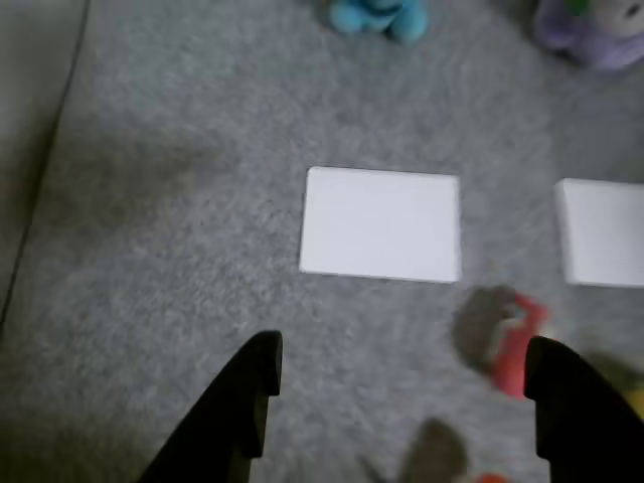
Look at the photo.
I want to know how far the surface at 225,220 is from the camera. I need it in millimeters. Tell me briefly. That's 254mm.
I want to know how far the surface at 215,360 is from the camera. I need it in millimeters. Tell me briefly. That's 232mm.
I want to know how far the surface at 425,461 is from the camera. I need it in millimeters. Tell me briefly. That's 218mm.
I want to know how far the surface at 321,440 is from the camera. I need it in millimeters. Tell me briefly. That's 219mm.
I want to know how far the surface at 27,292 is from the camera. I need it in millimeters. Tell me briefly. That's 243mm.
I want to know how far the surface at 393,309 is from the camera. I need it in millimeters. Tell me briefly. That's 240mm.
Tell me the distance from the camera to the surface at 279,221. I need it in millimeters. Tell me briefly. Somewhere near 254mm.
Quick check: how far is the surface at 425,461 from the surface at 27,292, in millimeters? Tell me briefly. That's roughly 412mm.
